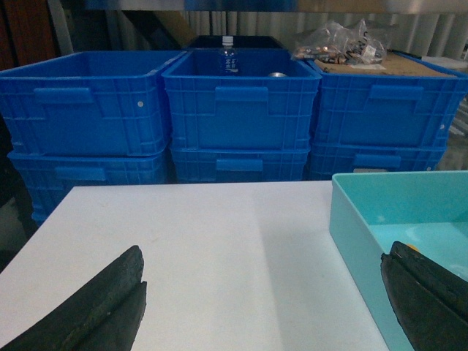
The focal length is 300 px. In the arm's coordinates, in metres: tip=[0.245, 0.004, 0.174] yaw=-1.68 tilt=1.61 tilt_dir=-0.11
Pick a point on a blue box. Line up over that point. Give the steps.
Blue box: pixel (351, 219)
Where the gripper would land: below the image
Offset right in the image ≈ 0.139 m
Offset up in the image ≈ 0.245 m
Image right, in the arm's axes = (cos(yaw), sin(yaw)) = (cos(-1.68), sin(-1.68)) = (-0.109, -0.994)
Image up, in the arm's axes = (-sin(yaw), cos(yaw)) = (0.994, -0.109)
Move = offset right * image right + offset up * image up = 0.139 * (-0.109, -0.994) + 0.245 * (0.994, -0.109) = (0.228, -0.165) m
New position = tip + move = (0.245, 0.004) + (0.228, -0.165) = (0.473, -0.161) m
Length of the move = sqrt(0.228^2 + (-0.165)^2) = 0.281 m
Lined up before moving (within 0.02 m)? 0.281 >= 0.02, so no
